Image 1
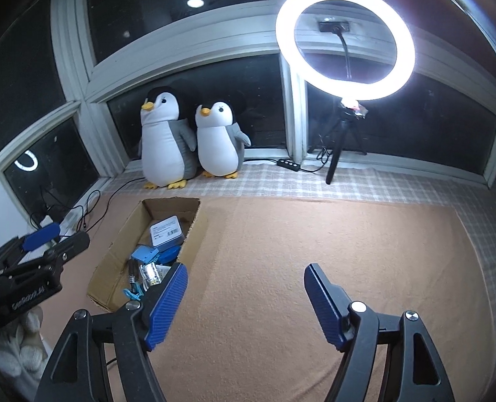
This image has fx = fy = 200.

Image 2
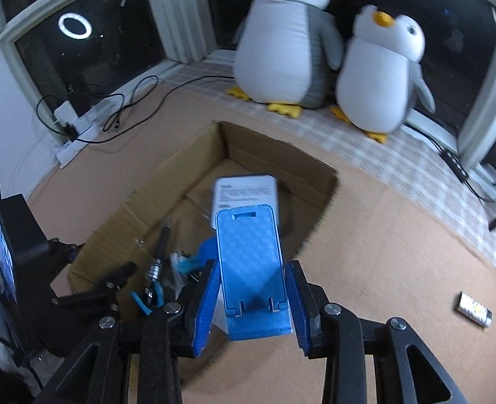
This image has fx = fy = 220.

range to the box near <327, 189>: 217 mm
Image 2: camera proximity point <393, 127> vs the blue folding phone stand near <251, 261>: The blue folding phone stand near <251, 261>
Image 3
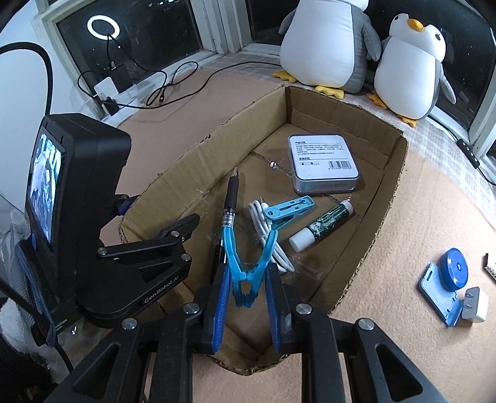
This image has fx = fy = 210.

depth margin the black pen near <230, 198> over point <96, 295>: 127 mm
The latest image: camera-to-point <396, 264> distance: 160 mm
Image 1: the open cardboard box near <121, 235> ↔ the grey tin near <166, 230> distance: 104 mm
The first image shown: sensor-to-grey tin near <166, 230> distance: 374 mm
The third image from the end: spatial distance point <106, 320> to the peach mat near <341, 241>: 364 mm
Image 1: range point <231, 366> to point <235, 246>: 213 mm
